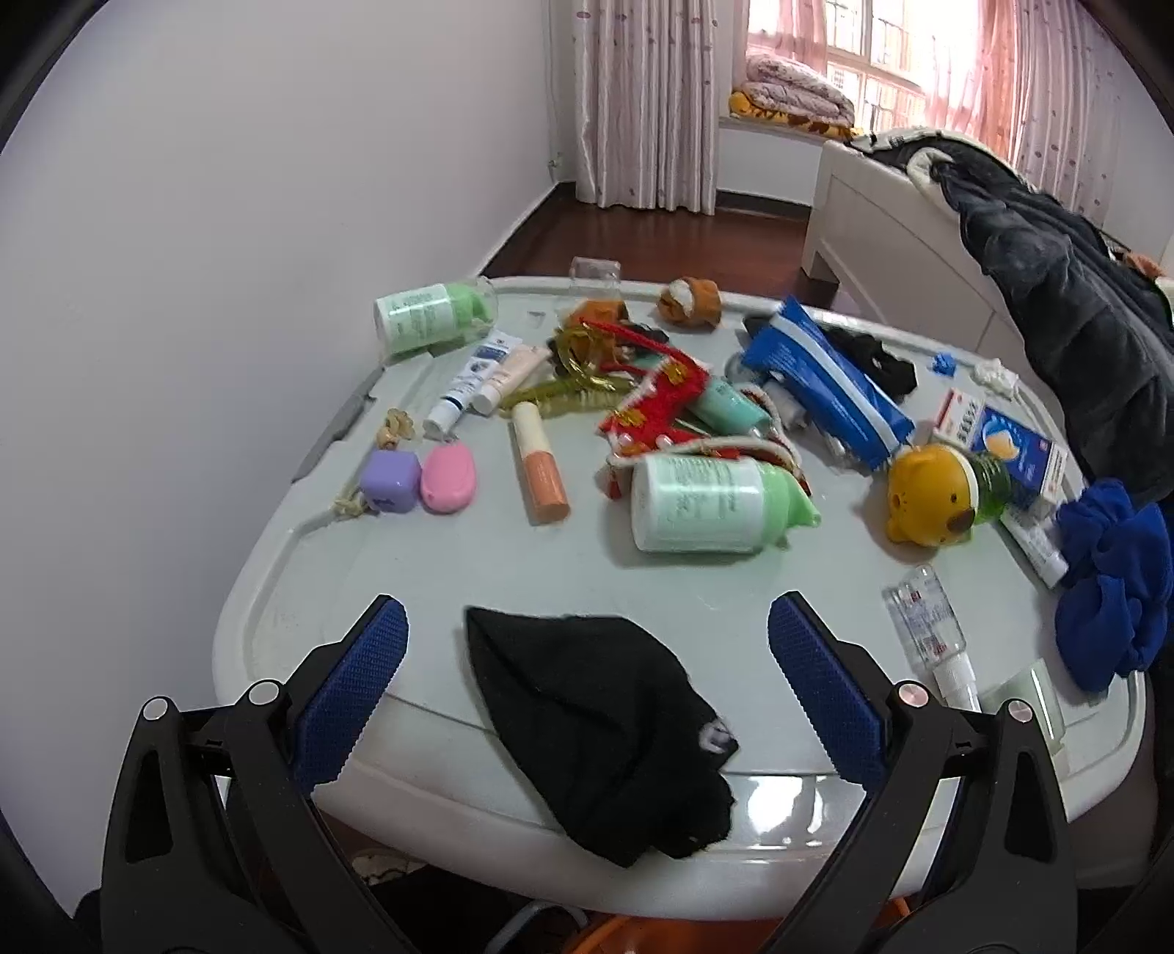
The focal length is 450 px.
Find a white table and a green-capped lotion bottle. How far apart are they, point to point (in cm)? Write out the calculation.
White table: pixel (307, 586), depth: about 21.2 cm
Green-capped lotion bottle: pixel (705, 505), depth: about 19.9 cm
Offset across the image: about 21.5 cm
Depth offset = 21.2 - 19.9 = 1.3 cm
Total distance = sqrt(offset across the image^2 + depth offset^2) = sqrt(21.5^2 + 1.3^2) = 21.5 cm
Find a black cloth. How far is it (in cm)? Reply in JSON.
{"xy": [602, 734], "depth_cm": 14.2}
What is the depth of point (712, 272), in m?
1.29
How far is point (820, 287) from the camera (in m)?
1.24
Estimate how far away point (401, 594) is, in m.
0.21
